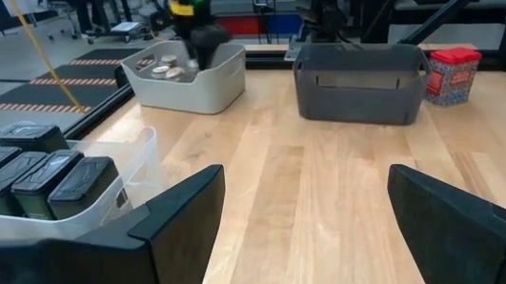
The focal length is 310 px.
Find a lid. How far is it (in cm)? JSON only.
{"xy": [458, 54], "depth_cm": 47.2}
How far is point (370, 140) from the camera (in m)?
0.431
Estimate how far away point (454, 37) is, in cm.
87.9
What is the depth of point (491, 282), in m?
0.061
